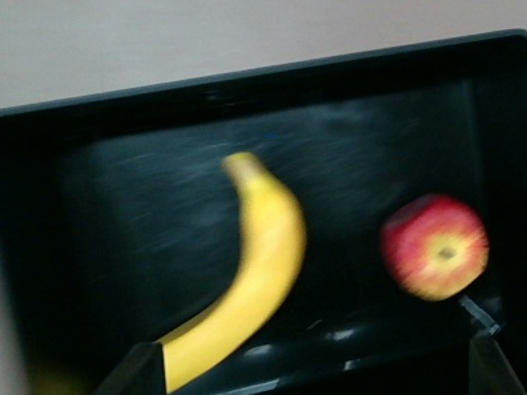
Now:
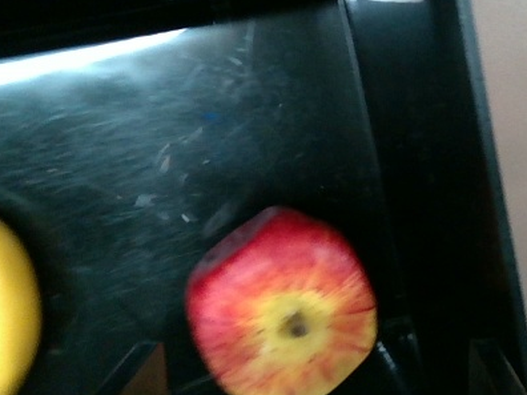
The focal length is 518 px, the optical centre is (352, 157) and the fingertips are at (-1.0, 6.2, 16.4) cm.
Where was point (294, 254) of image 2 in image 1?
[450, 216]
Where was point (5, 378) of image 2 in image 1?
[295, 271]
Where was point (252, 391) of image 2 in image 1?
[421, 285]
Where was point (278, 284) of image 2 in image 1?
[440, 230]
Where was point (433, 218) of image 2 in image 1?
[520, 204]
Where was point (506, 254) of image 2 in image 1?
out of view
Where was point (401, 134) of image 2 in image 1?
[501, 159]
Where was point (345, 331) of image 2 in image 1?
[472, 256]
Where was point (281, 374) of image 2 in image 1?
[437, 277]
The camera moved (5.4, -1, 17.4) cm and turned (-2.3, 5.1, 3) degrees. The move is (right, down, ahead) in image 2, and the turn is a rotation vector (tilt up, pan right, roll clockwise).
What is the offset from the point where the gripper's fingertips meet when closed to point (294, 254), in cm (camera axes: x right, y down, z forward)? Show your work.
Same point in image 1: (450, 216)
Lens distortion: small
With the camera's turn undone = (450, 216) rotated by (2.3, -5.1, -3) degrees = (405, 190)
Shift in x = 405 - 294 = 111 px
Pixels from centre = 405 - 352 = 53 px
Depth = (focal length × move right - pixels from centre × move ahead) / shift = (518 × 5.4 - 53 × 17.4) / 111 = (2797.2 - 922.2) / 111 = 1875 / 111 = 16.9 cm
Right of the camera = (x - centre x) × depth / focal length = (294 - 352) × 16.9 / 518 = -1.9 cm
Down from the camera = (y - centre y) × depth / focal length = (254 - 157) × 16.9 / 518 = 3.2 cm
From the fingertips = (right, down, depth) - fingertips = (-1.9, 3.2, 16.9) - (-1.0, 6.2, 16.4) = (-0.9, -3.0, 0.5) cm
Is that point where the fingertips would close? no
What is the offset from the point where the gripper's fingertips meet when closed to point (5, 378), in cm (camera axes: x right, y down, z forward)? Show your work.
Same point in image 1: (295, 271)
Lens distortion: small
With the camera's turn undone = (295, 271) rotated by (2.3, -5.1, -3) degrees = (254, 255)
Shift in x = 254 - 5 = 249 px
Pixels from centre = 254 - 352 = -98 px
Depth = (focal length × move right - pixels from centre × move ahead) / shift = (518 × 5.4 - (-98) × 17.4) / 249 = (2797.2 - (-1705.2)) / 249 = 4502.4 / 249 = 18.1 cm
Right of the camera ≈ -12.3 cm
Down from the camera ≈ 7.8 cm
From the fingertips = (right, down, depth) - fingertips = (-12.3, 7.8, 18.1) - (-1.0, 6.2, 16.4) = (-11.3, 1.6, 1.7) cm
Is that point where the fingertips would close? no
